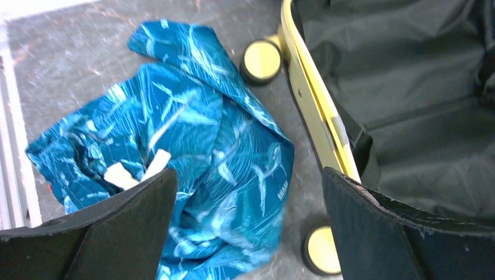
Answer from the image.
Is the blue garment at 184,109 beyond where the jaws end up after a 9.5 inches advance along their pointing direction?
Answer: no
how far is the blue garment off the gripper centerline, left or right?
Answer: left: 3.1 inches
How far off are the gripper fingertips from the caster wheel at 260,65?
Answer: 8.2 inches
